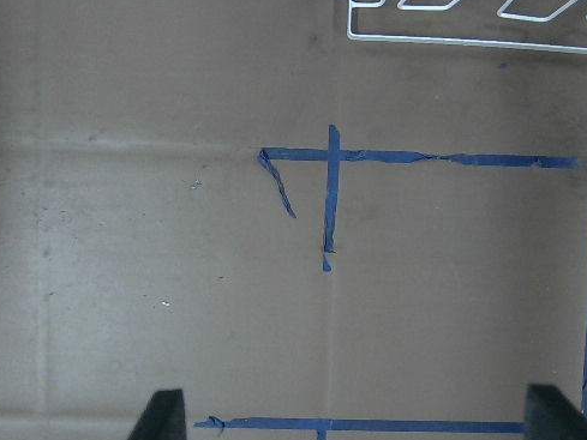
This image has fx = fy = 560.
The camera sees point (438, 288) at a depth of 0.493 meters.
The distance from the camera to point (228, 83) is 0.475 meters.
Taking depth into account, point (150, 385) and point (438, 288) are 0.268 meters apart.
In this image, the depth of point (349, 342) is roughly 0.498 meters.
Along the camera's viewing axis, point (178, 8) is 0.469 meters out.
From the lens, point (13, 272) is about 0.493 meters away.
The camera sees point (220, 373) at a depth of 0.501 meters.
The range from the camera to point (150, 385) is 0.503 meters.
